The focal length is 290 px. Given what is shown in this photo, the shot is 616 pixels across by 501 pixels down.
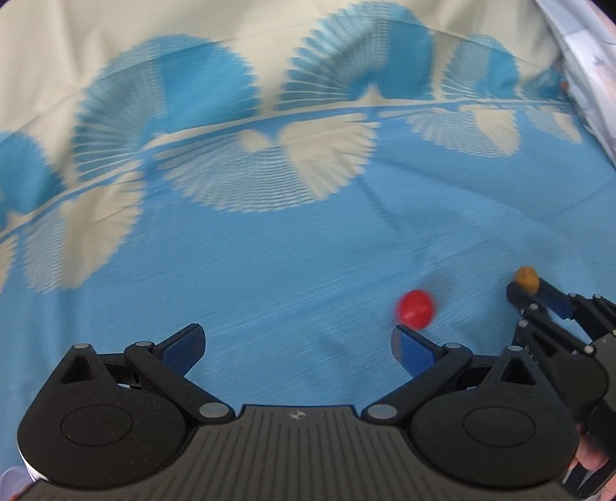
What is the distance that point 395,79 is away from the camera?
33.2 centimetres

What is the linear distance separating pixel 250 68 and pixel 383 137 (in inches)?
7.13

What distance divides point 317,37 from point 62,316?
0.418 meters

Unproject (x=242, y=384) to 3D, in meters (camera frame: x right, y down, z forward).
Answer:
(-0.042, 0.091, 0.191)

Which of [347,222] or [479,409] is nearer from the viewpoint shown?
[479,409]

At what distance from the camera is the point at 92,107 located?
246 mm

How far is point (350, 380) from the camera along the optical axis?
0.616 ft

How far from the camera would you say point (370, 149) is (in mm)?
314

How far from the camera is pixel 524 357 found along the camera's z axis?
75mm

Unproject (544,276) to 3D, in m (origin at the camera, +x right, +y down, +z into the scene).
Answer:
(0.245, 0.018, 0.209)

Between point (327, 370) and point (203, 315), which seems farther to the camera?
point (203, 315)

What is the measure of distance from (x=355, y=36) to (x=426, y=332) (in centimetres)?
32.9

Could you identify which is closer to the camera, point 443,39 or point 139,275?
point 139,275

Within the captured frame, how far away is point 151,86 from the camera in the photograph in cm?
26.4

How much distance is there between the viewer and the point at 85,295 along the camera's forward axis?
23.6 cm

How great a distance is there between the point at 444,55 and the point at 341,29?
0.683ft

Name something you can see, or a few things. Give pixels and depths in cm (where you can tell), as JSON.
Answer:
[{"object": "small red round fruit", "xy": [416, 309], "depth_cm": 19.6}, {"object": "yellow-brown fruit", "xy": [526, 279]}]

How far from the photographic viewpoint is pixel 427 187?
27.9 centimetres
